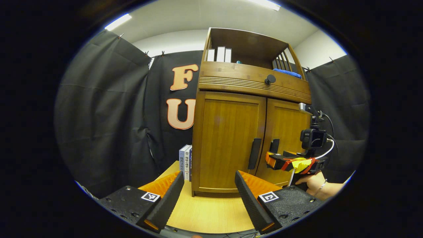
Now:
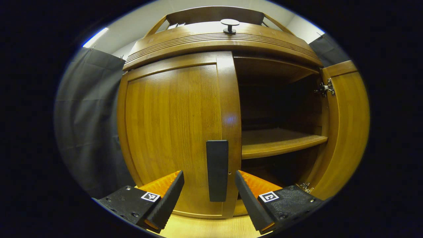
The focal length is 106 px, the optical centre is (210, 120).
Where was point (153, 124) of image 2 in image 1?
[225, 128]
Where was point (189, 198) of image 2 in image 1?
[231, 170]
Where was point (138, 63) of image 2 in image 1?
[212, 89]
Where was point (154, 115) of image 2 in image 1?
[227, 124]
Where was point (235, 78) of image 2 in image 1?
[265, 112]
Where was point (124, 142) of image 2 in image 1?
[197, 137]
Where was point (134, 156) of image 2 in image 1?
[203, 146]
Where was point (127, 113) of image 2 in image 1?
[205, 120]
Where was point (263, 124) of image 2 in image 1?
hidden
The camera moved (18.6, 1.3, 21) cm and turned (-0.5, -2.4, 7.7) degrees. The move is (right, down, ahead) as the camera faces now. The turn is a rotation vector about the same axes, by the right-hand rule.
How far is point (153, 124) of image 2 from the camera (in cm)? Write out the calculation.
In image 1: (225, 128)
Lens distortion: too large to triangulate
Depth ≈ 18.0 cm
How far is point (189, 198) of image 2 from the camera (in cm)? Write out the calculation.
In image 1: (231, 170)
Lens distortion: too large to triangulate
Depth ≈ 18.2 cm
